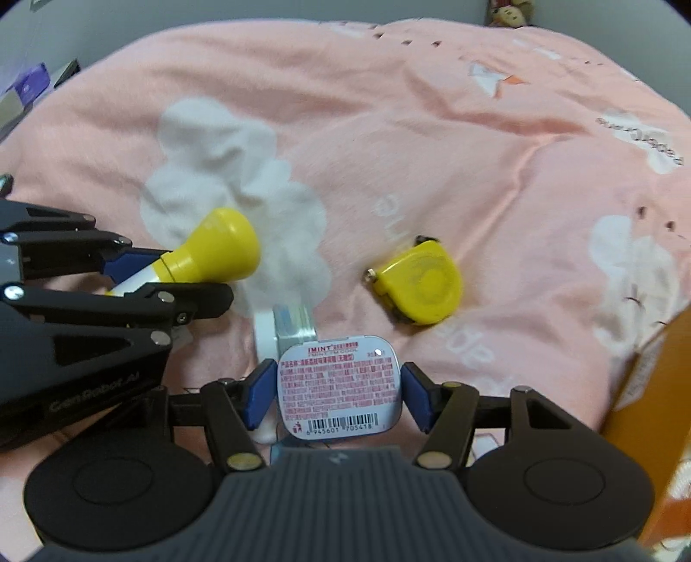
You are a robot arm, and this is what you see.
[request] Guess how far the mint tin at x=339, y=387 is from the lens. [inches] Tell me briefly.
[reply] The distance from the camera to the mint tin at x=339, y=387 is 4.9 in.
[request] Determine whether the spot at pixel x=114, y=381 is located at a distance greater than 1 in from the camera. Yes or no?
[reply] yes
[request] How far away does the spot at pixel x=299, y=124 sit from the point where this was shot? [inches] Tell me briefly.
[reply] From the viewpoint of this photo, the spot at pixel x=299, y=124 is 8.2 in away.
[request] Estimate how far from the lens the bottle at x=212, y=251 is. [inches] Tell me briefly.
[reply] Relative to the camera, the bottle at x=212, y=251 sits at a depth of 5.4 in.
